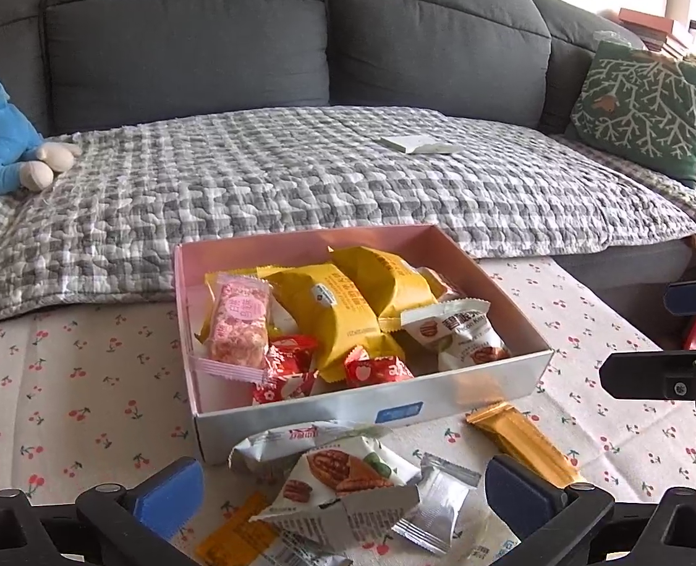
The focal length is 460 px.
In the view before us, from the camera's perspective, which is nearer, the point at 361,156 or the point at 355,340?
the point at 355,340

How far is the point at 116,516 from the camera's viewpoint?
2.96 inches

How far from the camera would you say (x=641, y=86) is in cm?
92.2

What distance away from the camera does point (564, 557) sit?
0.208 ft

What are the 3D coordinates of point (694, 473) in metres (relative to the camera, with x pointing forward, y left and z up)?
(0.263, -0.274, -0.137)

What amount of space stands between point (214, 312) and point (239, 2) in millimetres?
770

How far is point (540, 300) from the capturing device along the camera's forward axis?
45.4 centimetres

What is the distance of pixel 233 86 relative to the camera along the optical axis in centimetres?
80.2

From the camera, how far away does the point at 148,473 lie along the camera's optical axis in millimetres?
247

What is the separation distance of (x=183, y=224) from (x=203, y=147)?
0.858 feet

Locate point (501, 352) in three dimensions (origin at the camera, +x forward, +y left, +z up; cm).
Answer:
(32.0, -11.2, -4.9)

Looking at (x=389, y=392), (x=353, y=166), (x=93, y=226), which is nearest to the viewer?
(x=389, y=392)

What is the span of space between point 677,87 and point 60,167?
1.289 metres

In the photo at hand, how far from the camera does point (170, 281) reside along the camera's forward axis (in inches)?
15.63

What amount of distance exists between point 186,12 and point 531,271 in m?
0.764

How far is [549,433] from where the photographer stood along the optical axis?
297 millimetres

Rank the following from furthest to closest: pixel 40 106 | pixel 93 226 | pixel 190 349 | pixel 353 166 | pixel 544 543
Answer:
pixel 40 106
pixel 353 166
pixel 93 226
pixel 190 349
pixel 544 543

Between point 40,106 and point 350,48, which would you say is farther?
point 350,48

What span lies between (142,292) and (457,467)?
30.2 centimetres

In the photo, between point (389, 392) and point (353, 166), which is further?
point (353, 166)

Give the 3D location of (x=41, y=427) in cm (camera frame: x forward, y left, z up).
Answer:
(26.1, 21.7, -9.3)

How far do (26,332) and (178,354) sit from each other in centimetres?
15.6

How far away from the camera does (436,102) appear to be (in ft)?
3.150
